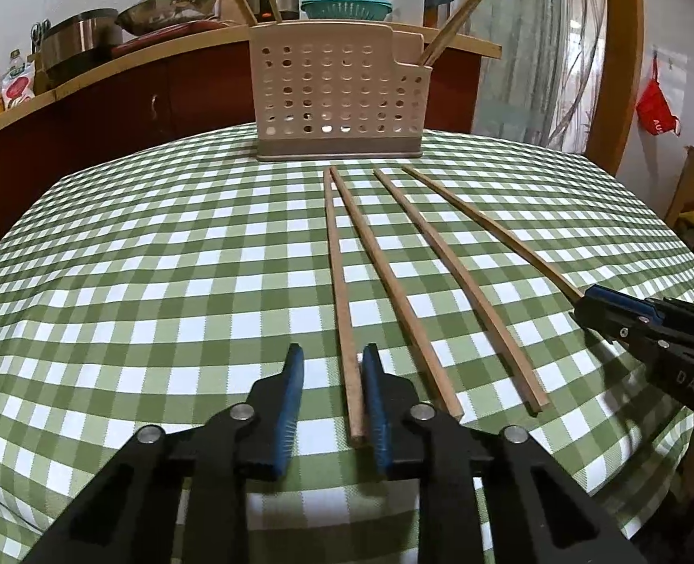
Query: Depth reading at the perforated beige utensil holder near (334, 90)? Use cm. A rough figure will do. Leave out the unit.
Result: 25
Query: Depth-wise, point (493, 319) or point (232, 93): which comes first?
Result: point (493, 319)
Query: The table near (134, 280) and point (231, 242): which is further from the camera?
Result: point (231, 242)
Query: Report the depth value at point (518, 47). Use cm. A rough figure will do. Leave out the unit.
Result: 106
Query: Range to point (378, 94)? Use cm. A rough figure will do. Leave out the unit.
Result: 26
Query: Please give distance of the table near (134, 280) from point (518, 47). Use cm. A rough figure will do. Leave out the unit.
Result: 183
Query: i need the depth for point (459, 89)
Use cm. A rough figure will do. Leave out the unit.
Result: 59
